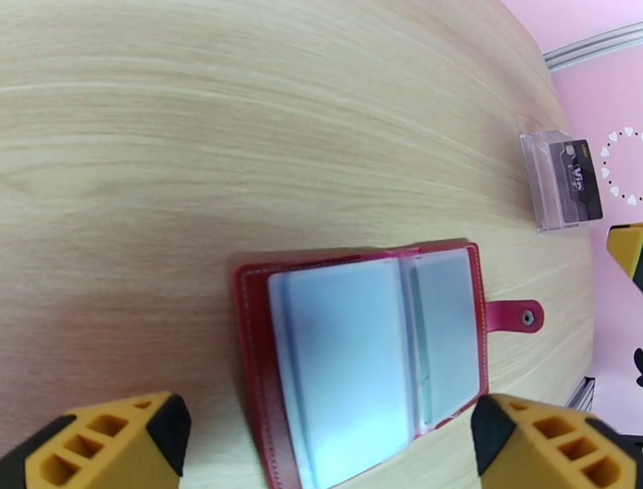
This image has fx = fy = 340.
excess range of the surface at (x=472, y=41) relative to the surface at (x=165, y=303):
17.1 centimeters
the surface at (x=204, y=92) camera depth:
12.0 centimeters
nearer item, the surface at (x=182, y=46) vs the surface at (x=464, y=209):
the surface at (x=182, y=46)
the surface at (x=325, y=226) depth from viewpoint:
14.6 centimeters
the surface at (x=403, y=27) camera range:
20.5 centimeters
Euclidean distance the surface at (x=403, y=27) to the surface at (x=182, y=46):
17.0 centimeters
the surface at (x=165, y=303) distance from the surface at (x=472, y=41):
36.1 centimeters
